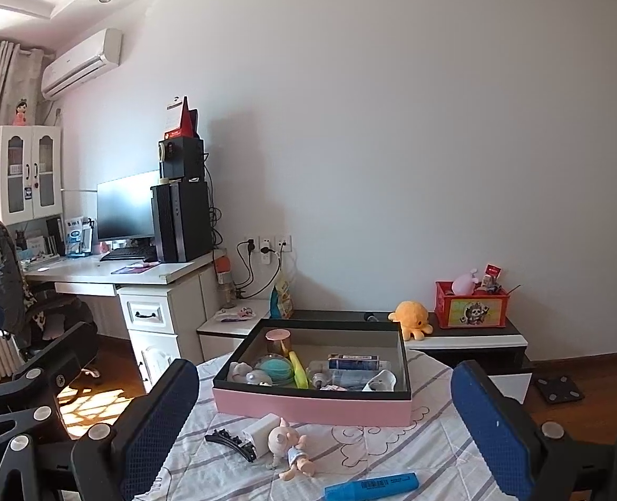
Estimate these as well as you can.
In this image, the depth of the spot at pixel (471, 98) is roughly 1.37 m.
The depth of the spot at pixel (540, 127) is 1.31 m.
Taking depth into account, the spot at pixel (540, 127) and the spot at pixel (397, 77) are 0.81 m apart.
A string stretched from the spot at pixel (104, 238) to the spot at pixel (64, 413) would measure 1.09 m.
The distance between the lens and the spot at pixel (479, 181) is 1.44 m.
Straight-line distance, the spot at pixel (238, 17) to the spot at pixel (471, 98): 1.38 m.
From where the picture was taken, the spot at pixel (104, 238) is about 1.74 m away.
